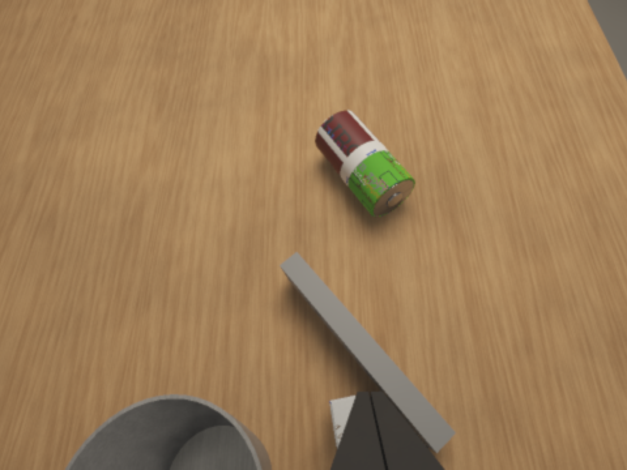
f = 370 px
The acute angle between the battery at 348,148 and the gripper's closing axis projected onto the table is 58 degrees.
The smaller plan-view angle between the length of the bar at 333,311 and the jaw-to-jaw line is 51 degrees.
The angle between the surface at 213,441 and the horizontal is 0 degrees.
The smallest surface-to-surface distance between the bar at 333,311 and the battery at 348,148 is 39 millimeters.
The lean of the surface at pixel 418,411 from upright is 90 degrees.
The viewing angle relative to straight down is 26 degrees.
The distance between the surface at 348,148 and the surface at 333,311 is 77 millimeters.
